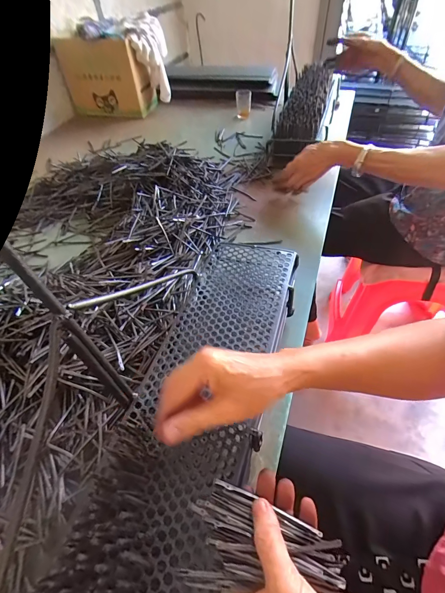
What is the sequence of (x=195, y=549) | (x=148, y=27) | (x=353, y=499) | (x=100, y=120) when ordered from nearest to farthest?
(x=195, y=549)
(x=353, y=499)
(x=148, y=27)
(x=100, y=120)

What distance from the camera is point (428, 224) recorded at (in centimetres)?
66.9

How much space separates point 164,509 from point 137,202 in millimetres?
622

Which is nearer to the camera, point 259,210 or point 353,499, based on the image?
point 353,499

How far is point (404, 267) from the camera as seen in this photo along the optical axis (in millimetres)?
766

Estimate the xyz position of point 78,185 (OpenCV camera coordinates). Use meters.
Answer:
(-0.380, -0.293, 0.798)

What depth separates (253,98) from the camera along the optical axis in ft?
3.80

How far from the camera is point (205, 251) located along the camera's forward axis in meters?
0.65

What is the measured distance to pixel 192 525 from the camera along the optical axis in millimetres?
273

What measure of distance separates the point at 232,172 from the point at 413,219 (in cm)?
48.6

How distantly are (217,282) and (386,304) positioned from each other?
1.855 feet

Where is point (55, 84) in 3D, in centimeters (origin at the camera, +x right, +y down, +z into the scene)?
(-67.2, -85.2, 121.4)

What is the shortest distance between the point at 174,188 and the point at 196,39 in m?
1.78

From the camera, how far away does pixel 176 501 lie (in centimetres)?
28.9

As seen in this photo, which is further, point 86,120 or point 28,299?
point 86,120

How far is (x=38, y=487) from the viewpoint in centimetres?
37.4

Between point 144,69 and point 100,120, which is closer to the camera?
point 144,69

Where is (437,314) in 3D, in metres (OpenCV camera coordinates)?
(0.832, 0.068, 1.166)

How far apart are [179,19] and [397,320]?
88.96 inches

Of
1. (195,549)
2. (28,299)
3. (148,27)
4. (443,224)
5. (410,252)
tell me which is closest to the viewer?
(195,549)

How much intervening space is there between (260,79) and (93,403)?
1.31 meters

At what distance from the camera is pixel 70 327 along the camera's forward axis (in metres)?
0.26

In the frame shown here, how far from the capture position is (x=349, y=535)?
35.1 cm
